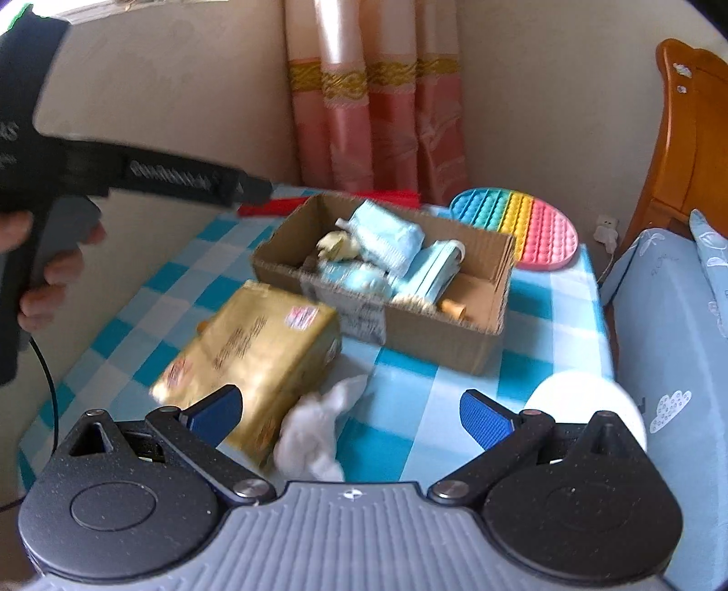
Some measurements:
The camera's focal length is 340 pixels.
Query: Work out whether the point at (x=517, y=89) or the point at (x=345, y=294) is the more distant one.
Result: the point at (x=517, y=89)
Query: From the viewpoint of this shot, is the point at (x=381, y=42) under 25 centimetres away?
Result: no
Query: What is the direct line distance between the point at (x=517, y=89) and the point at (x=324, y=133)? A rough figure will do. Don't use digits.
Result: sixty-eight centimetres
Query: distance from camera to the point at (x=324, y=133)? A rough figure will do. Don't use digits.
Result: sixty centimetres
